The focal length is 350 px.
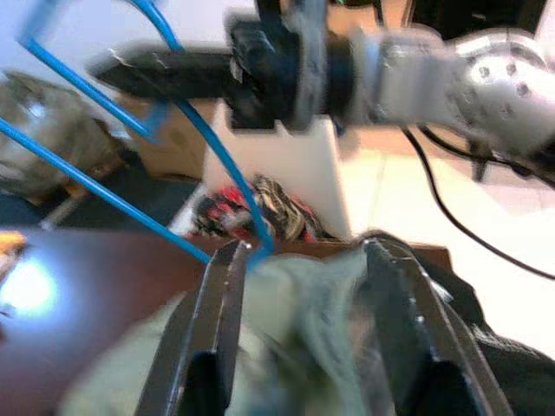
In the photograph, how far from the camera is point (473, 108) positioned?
8.13 inches

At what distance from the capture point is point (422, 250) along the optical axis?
0.369 meters

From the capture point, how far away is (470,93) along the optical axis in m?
0.203

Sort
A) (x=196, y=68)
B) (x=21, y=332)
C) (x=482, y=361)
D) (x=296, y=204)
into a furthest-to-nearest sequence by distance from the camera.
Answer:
(x=296, y=204), (x=21, y=332), (x=196, y=68), (x=482, y=361)

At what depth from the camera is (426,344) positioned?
6.8 cm

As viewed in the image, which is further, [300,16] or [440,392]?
[300,16]

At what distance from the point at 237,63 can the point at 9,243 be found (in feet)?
1.490

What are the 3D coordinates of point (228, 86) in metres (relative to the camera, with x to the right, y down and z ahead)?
(-0.032, -0.070, 0.204)

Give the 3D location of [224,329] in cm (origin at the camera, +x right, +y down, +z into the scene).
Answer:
(-1.2, 2.6, 7.4)

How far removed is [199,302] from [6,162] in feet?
4.722

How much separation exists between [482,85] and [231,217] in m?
0.551

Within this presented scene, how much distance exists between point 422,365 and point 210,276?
5.0cm

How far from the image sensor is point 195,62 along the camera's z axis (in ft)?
0.643

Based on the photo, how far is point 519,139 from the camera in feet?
0.675

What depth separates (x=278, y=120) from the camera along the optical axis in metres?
0.220

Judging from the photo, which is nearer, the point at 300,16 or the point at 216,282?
the point at 216,282

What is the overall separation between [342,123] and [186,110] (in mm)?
99

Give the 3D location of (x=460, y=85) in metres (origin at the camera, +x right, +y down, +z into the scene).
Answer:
(0.103, -0.070, 0.205)

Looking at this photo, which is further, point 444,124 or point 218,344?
point 444,124

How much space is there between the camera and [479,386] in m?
0.061

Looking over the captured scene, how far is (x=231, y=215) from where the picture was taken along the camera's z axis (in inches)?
27.81

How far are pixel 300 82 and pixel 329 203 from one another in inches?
18.59

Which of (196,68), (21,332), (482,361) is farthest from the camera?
(21,332)
